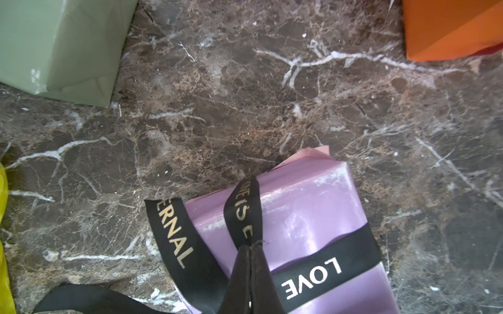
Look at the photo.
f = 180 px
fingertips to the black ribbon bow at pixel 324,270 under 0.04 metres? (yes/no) No.
